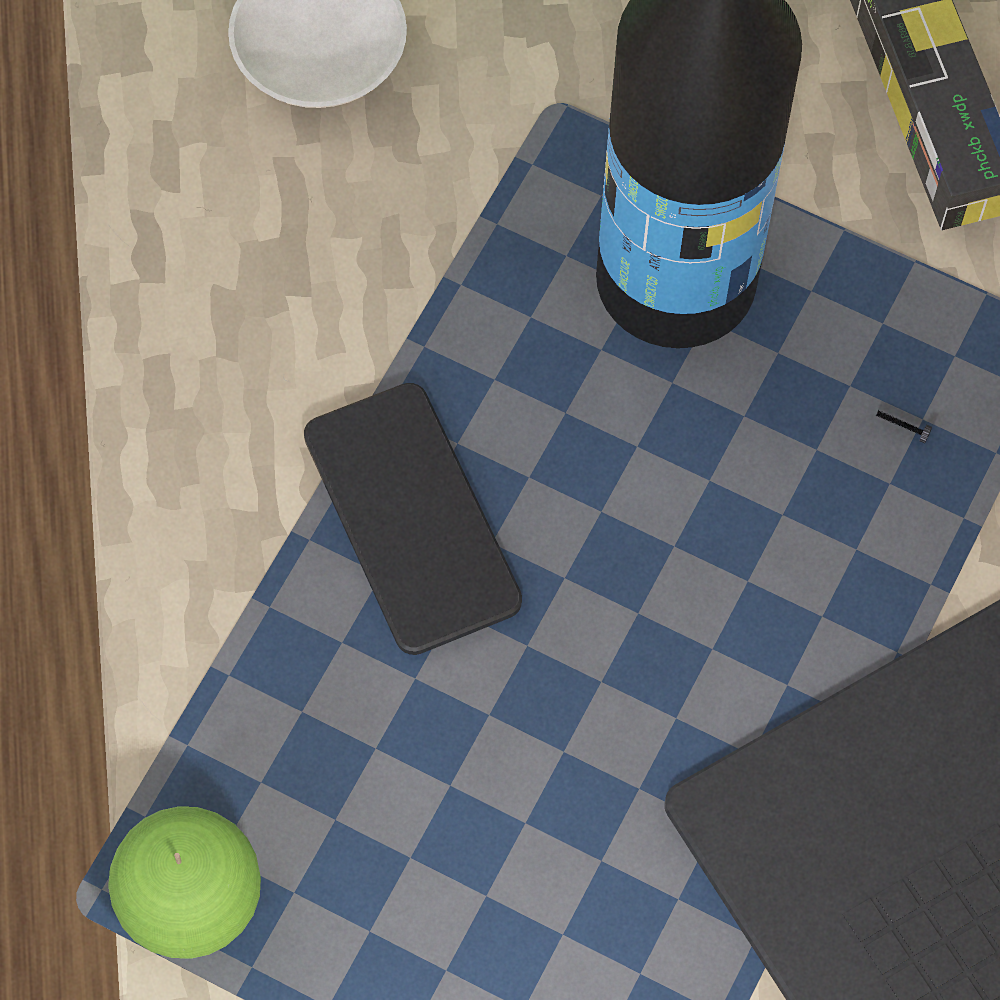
Depth check: which is nearer the camera, the spot at (x=646, y=161) or the bowl at pixel (x=317, y=47)?
The nearer one is the spot at (x=646, y=161).
Depth check: which is nearer the camera, the spot at (x=697, y=0) or the bolt at pixel (x=907, y=426)?
The nearer one is the spot at (x=697, y=0).
How far from the camera would you say the phone at pixel (x=412, y=518) is?
1.54 meters or so.
the camera and the spot at (x=66, y=300) less than 6 meters apart? Yes or no?
Yes.
From where this photo was taken, how far away is the spot at (x=352, y=277)?
1.61 meters or so.
Quick one: depth of the spot at (x=334, y=471)?
Estimated at 1.55 meters.
